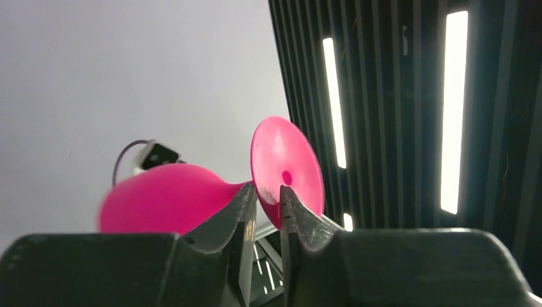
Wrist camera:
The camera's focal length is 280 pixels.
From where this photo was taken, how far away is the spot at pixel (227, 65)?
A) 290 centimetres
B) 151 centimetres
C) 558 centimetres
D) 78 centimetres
D
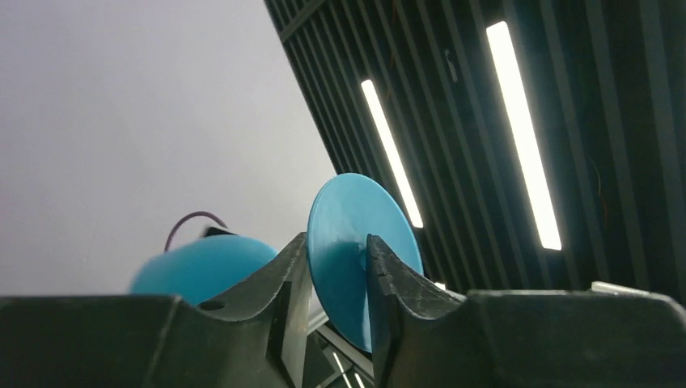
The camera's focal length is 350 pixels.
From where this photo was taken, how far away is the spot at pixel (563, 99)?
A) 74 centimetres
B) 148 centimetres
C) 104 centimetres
B
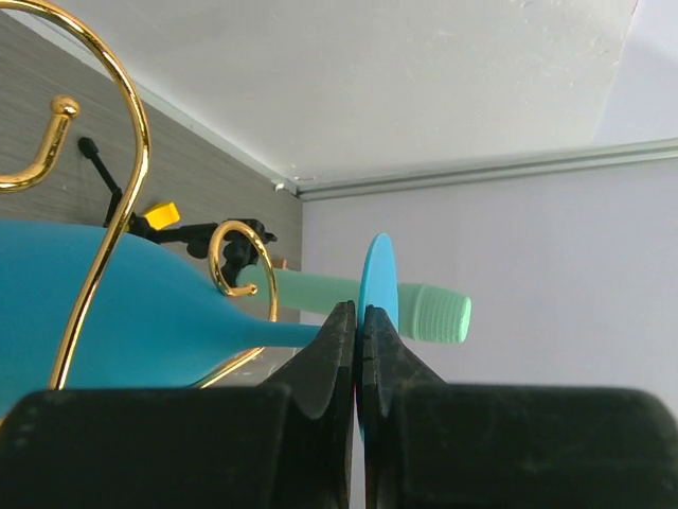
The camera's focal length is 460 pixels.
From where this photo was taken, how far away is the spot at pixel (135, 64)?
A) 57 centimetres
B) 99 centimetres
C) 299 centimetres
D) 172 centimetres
A
